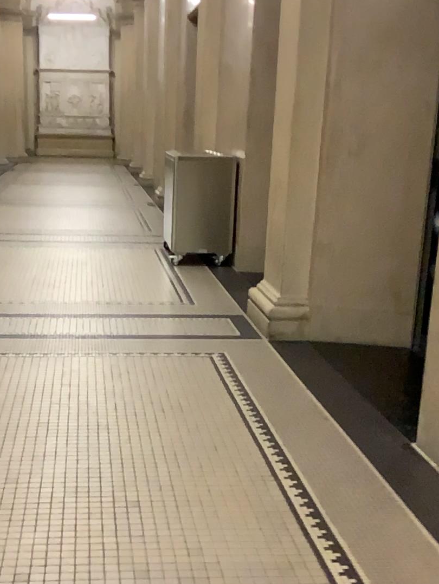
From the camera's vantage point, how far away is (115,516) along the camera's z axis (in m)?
2.83

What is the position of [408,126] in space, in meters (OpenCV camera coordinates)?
(1.09, -0.95, 5.15)

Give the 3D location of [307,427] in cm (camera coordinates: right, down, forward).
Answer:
(38, 60, 379)

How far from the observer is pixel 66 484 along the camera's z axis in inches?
121

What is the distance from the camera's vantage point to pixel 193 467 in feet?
10.7

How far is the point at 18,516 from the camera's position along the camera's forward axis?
2792 mm

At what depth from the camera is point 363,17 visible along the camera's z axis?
5038 millimetres

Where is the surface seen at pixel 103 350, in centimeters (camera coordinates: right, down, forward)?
(-66, 33, 487)

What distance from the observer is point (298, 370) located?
4.66 meters

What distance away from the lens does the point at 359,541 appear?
9.04 feet

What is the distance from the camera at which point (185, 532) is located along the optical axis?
2.75 meters

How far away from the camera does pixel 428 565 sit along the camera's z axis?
262cm
